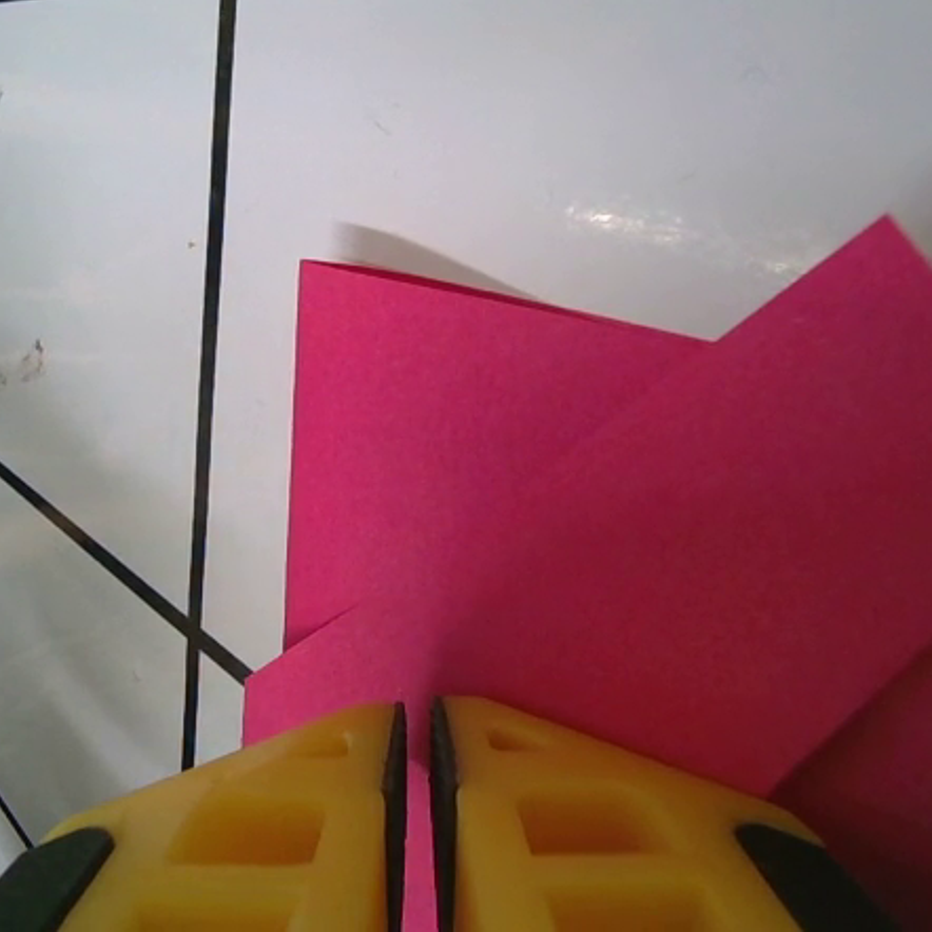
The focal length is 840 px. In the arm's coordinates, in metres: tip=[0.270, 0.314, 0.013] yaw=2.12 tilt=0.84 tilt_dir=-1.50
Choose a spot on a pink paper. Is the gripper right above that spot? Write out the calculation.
Pink paper: at (439, 389)
Going straight down, the gripper lands at: (423, 741)
Gap right in the image: about 0.004 m
Gap up in the image: about 0.040 m
Image right, in the arm's axes = (cos(yaw), sin(yaw)) = (cos(2.12), sin(2.12)) = (-0.522, 0.853)
Image up, in the arm's axes = (-sin(yaw), cos(yaw)) = (-0.853, -0.522)
Move = gap right * image right + gap up * image up = 0.004 * (-0.522, 0.853) + 0.040 * (-0.853, -0.522) = (-0.036, -0.017) m
Goal = tip + move = (0.270, 0.314) + (-0.036, -0.017) = (0.234, 0.297) m
Length of the move = sqrt((-0.036)^2 + (-0.017)^2) = 0.040 m
Lined up (within 0.02 m)? 0.040 >= 0.02, so no
